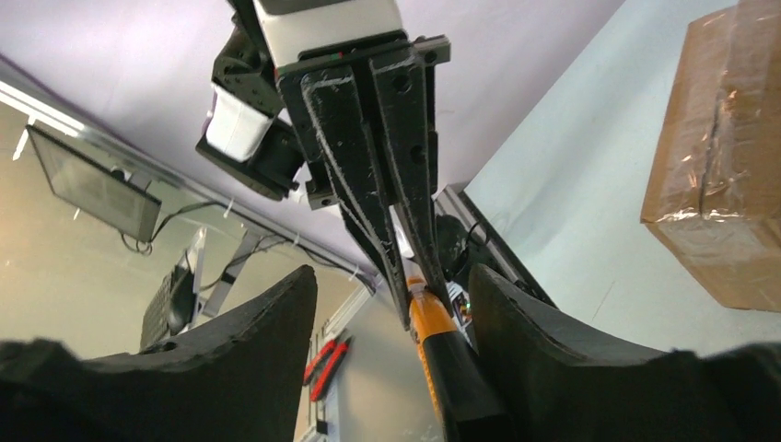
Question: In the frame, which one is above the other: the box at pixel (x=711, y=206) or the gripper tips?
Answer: the box at pixel (x=711, y=206)

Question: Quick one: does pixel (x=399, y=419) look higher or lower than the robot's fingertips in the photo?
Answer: lower

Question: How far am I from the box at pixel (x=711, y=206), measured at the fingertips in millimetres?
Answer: 227 mm

